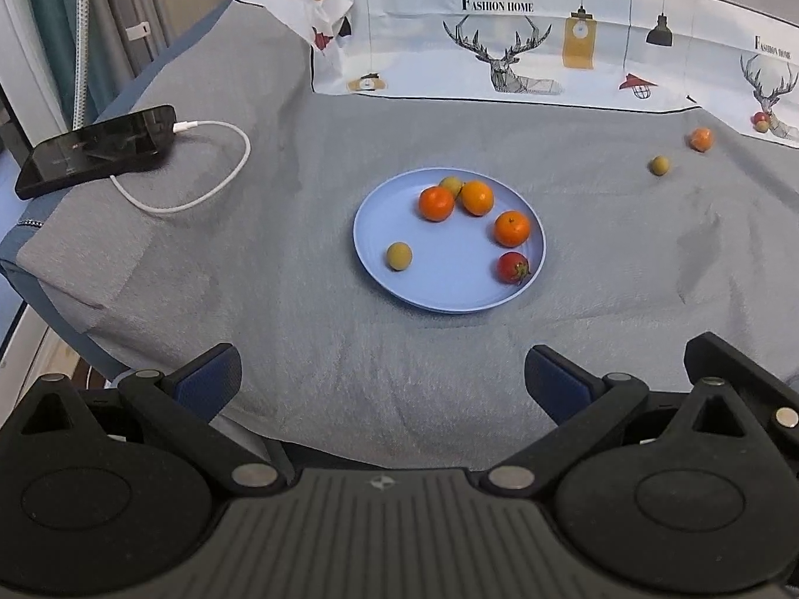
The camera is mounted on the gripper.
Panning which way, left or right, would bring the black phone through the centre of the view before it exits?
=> left
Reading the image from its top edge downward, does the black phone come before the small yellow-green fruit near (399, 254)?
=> yes
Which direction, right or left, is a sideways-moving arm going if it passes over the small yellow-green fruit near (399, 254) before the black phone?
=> left
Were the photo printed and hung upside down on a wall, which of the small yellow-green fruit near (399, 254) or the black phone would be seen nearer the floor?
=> the black phone
